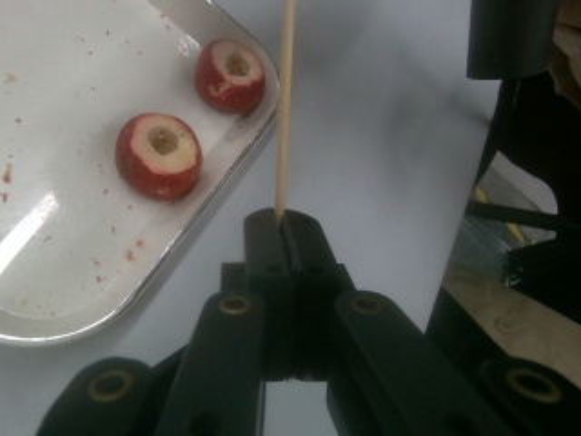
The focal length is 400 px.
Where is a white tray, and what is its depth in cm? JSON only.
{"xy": [6, 227], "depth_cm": 11.9}
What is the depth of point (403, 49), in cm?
25.7
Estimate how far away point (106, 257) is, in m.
0.129
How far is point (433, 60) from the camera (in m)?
0.268
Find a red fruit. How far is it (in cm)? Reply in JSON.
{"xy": [158, 155], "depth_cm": 13.1}
